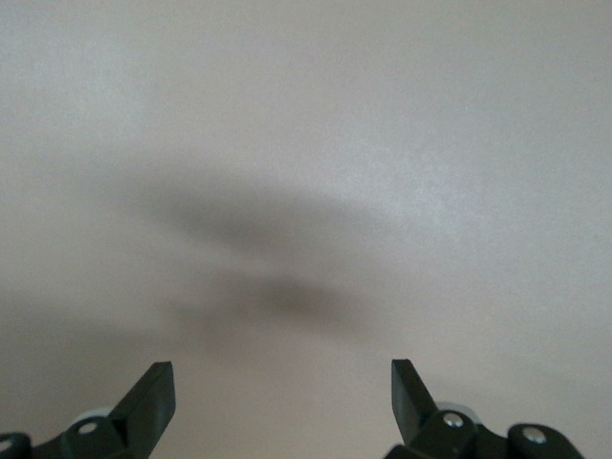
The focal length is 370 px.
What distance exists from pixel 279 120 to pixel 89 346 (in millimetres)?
227

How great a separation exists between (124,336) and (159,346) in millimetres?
28

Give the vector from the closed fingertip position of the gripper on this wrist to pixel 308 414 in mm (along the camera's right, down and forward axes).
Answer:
(11, 80, 116)

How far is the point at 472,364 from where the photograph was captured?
0.266 metres

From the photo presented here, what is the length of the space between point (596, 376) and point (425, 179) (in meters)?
0.186

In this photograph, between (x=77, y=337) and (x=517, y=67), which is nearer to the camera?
(x=517, y=67)

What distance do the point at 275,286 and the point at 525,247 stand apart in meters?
0.179

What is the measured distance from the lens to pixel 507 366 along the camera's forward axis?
26.5cm

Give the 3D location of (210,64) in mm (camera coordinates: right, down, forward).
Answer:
(-69, -117, 259)

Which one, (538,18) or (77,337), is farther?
(77,337)

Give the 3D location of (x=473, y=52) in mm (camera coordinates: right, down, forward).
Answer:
(111, -120, 246)

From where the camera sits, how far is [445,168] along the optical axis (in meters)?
0.258

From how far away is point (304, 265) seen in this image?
27.0cm

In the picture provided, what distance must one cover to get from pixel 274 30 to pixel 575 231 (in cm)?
25.0

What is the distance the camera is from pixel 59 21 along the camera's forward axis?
0.263 meters

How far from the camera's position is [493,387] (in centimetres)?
26.6

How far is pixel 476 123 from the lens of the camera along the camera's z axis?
0.253m

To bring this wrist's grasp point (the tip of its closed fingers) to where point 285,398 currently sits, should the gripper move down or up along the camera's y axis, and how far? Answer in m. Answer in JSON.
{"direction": "down", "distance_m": 0.067}

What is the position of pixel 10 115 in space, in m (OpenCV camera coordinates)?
(-0.221, -0.086, 0.272)

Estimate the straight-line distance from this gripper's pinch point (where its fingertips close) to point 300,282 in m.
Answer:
0.110

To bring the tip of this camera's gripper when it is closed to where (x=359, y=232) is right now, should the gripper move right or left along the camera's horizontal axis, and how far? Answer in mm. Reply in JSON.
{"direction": "right", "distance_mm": 47}

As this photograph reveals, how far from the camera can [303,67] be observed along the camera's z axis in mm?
255

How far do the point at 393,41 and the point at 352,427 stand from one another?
27.9 cm

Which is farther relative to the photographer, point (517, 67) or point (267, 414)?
point (267, 414)

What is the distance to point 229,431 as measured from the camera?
0.933ft
